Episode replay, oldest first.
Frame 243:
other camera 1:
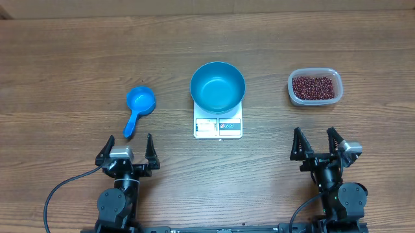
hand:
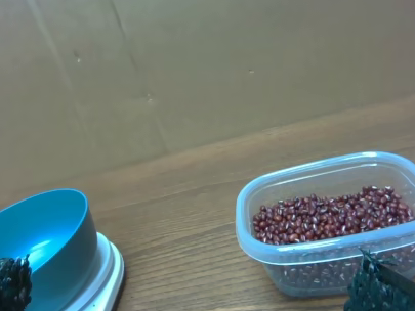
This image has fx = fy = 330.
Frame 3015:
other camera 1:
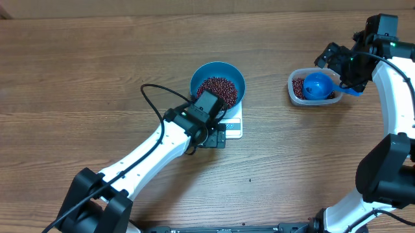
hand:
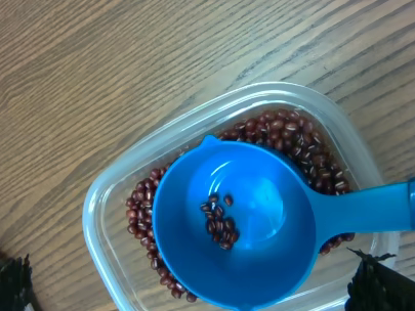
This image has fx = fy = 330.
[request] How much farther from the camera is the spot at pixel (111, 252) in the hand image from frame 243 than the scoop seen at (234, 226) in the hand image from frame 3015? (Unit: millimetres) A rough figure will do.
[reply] 157 mm
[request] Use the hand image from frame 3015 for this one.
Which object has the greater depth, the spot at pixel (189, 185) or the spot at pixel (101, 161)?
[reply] The spot at pixel (101, 161)
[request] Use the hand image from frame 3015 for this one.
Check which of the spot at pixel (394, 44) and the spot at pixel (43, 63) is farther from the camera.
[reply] The spot at pixel (43, 63)
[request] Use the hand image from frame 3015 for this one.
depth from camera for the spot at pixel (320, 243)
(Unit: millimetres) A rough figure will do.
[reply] 154 mm
